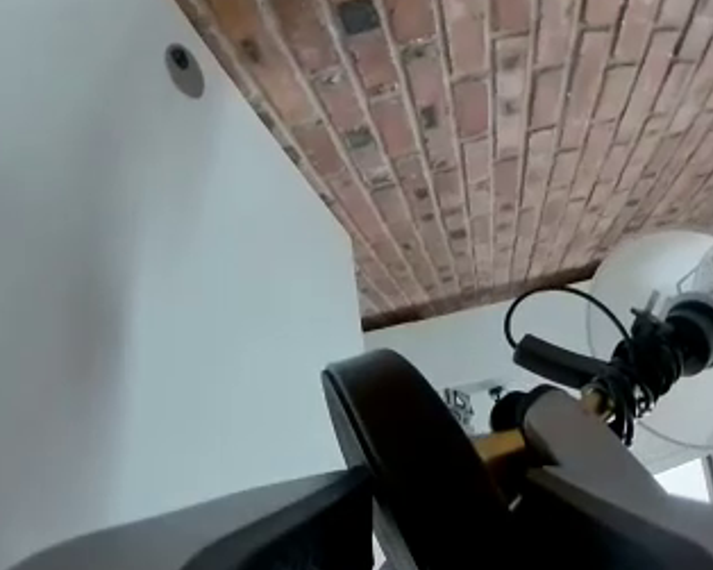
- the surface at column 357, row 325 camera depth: 67.4cm
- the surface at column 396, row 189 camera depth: 63.2cm
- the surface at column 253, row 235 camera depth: 41.1cm
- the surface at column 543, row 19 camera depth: 32.5cm
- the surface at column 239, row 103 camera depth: 42.0cm
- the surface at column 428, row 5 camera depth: 32.9cm
